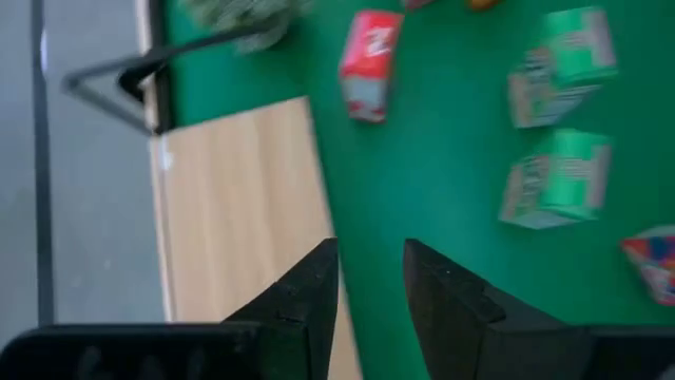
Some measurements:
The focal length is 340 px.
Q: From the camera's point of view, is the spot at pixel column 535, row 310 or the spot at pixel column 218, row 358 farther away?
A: spot at pixel column 535, row 310
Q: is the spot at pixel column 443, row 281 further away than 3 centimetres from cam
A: yes
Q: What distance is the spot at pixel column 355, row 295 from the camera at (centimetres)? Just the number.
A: 40.6
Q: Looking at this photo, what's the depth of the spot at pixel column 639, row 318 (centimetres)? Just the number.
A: 36.3
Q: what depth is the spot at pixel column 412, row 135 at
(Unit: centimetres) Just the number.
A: 43.6
